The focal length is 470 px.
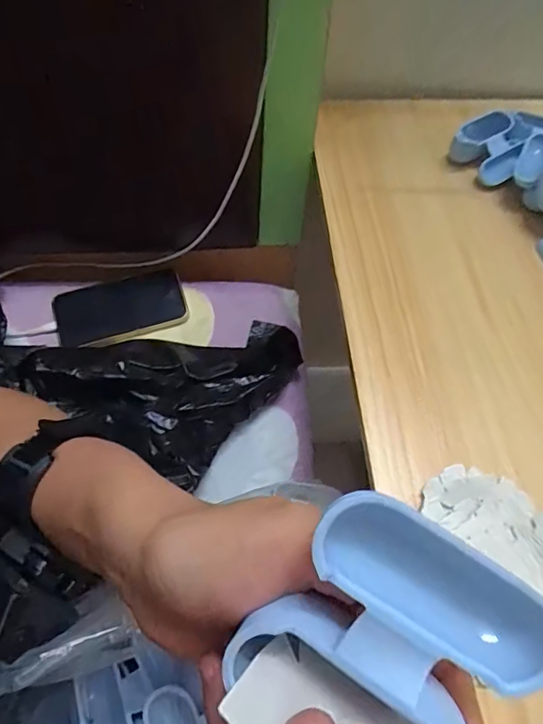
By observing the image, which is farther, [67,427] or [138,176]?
[138,176]

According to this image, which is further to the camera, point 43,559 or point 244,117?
point 244,117

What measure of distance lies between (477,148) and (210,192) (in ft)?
0.870

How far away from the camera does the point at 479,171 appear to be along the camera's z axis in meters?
0.472

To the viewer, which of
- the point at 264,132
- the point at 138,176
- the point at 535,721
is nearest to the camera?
the point at 535,721

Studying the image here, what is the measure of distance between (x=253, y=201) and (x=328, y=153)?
95 mm

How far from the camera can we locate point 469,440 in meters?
0.368

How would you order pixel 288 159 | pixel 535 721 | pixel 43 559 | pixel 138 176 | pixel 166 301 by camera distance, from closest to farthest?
pixel 43 559, pixel 535 721, pixel 138 176, pixel 288 159, pixel 166 301

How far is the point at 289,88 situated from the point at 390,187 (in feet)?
0.434

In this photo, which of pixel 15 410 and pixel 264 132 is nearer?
pixel 15 410

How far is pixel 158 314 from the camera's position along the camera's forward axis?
550 mm

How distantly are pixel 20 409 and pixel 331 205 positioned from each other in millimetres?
311

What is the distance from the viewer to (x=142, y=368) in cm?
48.5

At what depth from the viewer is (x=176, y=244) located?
531 millimetres

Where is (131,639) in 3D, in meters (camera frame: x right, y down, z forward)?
(-0.085, 0.170, 0.289)

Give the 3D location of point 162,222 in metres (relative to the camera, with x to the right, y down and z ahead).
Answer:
(-0.107, -0.137, 0.467)

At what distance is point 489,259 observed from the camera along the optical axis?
0.433 metres

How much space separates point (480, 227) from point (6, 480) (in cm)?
43.7

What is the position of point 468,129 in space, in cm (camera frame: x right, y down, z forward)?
(19.0, -22.5, 45.9)

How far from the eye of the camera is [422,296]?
419 millimetres

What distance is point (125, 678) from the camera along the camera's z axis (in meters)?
0.293

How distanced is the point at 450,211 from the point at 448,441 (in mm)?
230

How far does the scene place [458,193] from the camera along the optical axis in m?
0.471
